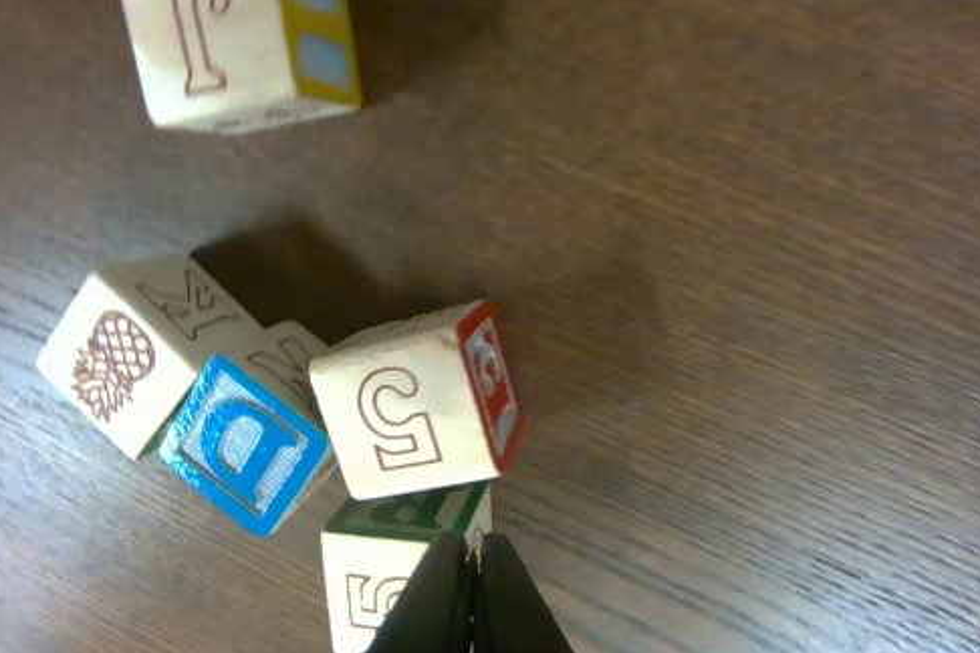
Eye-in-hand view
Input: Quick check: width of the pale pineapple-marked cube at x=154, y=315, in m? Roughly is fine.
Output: Around 0.04 m.
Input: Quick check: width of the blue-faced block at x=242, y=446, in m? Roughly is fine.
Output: Around 0.03 m.
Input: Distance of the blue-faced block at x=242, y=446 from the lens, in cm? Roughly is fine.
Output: Around 13 cm.
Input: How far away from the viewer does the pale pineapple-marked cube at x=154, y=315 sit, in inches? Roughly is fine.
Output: Around 5 in.
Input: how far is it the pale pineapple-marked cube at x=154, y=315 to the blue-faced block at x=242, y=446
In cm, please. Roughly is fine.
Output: Around 3 cm.
